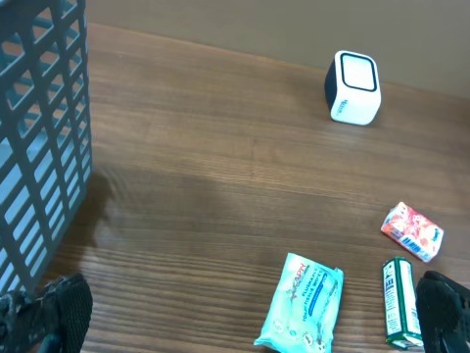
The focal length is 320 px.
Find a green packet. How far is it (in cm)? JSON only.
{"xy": [299, 325], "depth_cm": 31.2}
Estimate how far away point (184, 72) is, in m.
0.607
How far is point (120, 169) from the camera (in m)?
0.427
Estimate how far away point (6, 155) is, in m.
0.207
